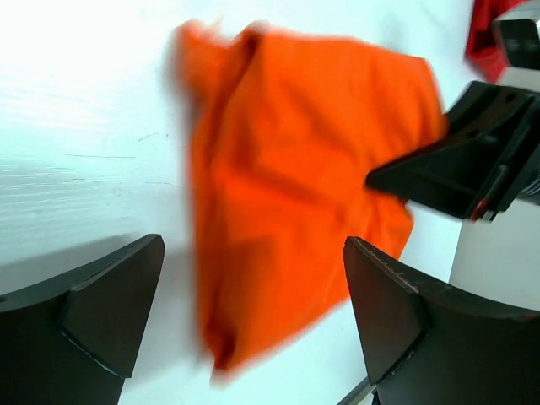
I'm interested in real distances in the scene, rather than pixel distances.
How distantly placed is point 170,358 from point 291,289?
0.085 m

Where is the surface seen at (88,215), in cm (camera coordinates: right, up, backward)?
(-7.9, -0.4, -14.9)

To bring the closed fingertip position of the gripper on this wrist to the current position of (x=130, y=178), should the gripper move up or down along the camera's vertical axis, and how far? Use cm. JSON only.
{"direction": "up", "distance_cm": 3.0}

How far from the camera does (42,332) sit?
0.072 m

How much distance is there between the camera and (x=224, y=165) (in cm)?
17.9

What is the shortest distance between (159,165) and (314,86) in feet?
0.329

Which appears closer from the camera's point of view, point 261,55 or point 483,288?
point 261,55

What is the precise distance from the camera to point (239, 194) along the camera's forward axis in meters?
0.186

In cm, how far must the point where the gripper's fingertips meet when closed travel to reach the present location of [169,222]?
5.6

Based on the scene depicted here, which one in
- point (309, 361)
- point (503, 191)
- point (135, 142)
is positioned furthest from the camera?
point (309, 361)

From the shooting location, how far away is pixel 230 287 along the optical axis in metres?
0.187

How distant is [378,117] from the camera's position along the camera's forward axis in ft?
0.818

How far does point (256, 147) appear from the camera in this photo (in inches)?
7.09

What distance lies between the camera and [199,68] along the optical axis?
165 mm

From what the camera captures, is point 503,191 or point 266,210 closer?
point 266,210

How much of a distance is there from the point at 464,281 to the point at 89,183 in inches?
30.92

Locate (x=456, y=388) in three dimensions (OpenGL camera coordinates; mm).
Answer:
(39, -37, -67)

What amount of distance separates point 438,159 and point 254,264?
6.71 inches

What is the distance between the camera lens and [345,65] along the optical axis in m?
0.216

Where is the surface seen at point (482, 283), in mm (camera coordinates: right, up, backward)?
(460, -163, -690)

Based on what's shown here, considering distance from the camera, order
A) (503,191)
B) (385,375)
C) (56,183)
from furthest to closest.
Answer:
(503,191), (56,183), (385,375)

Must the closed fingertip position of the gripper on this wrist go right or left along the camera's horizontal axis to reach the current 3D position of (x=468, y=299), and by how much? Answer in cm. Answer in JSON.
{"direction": "right", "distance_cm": 5.4}

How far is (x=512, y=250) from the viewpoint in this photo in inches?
25.48

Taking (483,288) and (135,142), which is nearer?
(135,142)

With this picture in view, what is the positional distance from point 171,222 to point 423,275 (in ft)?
0.424

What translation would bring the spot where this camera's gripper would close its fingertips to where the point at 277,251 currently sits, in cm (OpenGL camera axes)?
(1.3, -1.0, -5.0)

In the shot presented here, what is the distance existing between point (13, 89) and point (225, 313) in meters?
0.144
